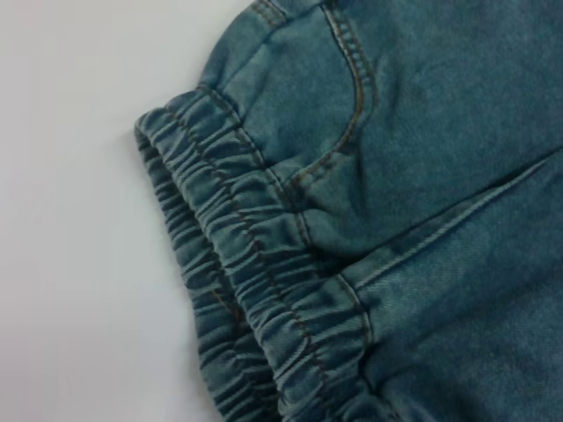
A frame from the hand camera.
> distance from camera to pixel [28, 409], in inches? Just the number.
9.3
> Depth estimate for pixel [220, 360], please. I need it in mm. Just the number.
232
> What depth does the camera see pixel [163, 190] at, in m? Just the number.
0.259
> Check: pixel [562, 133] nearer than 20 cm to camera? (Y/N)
N
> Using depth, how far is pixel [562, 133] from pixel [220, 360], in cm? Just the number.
19.5
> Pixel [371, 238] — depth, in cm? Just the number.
24.0
